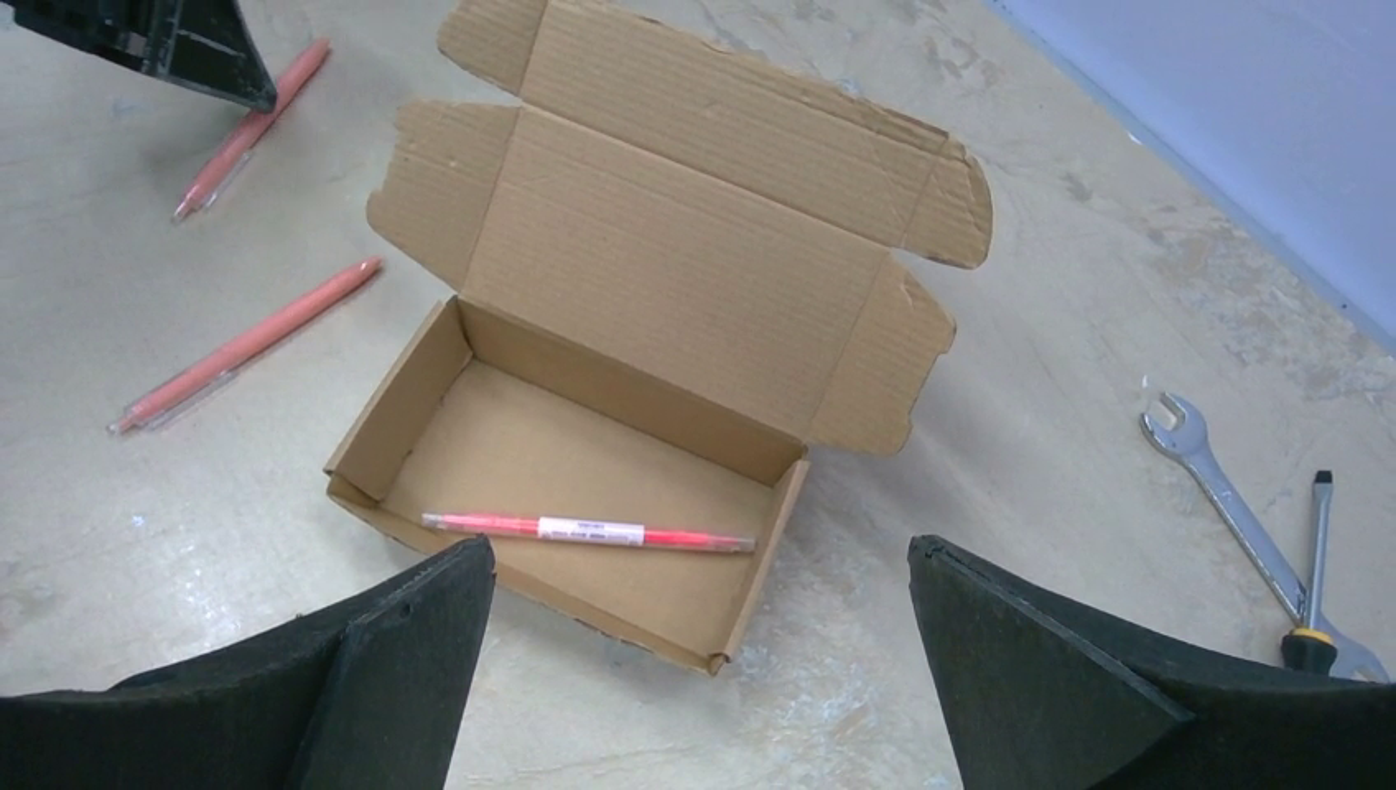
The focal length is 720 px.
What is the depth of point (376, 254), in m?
0.390
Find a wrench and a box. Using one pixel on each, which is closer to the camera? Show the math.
Wrench: at (1179, 440), depth ≈ 38.5 cm
Box: at (656, 218), depth ≈ 30.5 cm
Compare the depths: 30.5 < 38.5
Answer: box
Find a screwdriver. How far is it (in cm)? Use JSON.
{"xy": [1306, 645], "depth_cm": 33.4}
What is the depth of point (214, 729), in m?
0.064
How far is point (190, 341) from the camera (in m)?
0.361
